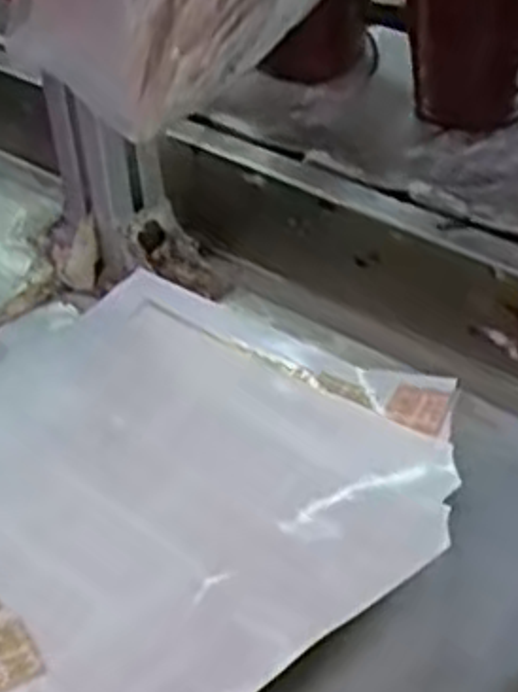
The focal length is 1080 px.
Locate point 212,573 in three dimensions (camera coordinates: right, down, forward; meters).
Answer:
(-0.019, 0.092, 0.428)

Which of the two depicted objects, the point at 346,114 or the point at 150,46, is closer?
the point at 150,46

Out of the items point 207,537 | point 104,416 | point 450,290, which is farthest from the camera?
point 450,290

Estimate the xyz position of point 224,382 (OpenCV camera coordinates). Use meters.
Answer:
(-0.017, 0.018, 0.521)

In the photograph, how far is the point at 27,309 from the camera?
59.7cm

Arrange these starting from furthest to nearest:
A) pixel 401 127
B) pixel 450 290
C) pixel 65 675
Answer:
1. pixel 401 127
2. pixel 450 290
3. pixel 65 675

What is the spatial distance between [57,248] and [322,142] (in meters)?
0.174

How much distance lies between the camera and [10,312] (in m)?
0.592

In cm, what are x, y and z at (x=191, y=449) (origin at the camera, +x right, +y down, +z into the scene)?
(-3.1, 4.8, 49.5)

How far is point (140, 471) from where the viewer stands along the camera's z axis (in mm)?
486

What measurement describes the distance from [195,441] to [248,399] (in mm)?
34

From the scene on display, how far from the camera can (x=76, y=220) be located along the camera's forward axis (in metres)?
0.606

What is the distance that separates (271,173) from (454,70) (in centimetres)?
13.3

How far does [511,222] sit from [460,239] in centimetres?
4.2

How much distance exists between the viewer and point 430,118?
69.9 centimetres

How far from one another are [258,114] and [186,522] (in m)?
0.325

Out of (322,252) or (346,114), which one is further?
(346,114)

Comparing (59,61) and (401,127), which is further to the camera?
(401,127)

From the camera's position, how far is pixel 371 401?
1.665 feet

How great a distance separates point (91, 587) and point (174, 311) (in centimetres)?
17.7

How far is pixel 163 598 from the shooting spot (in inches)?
16.67

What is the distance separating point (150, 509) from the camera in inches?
18.50

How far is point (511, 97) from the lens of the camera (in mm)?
683
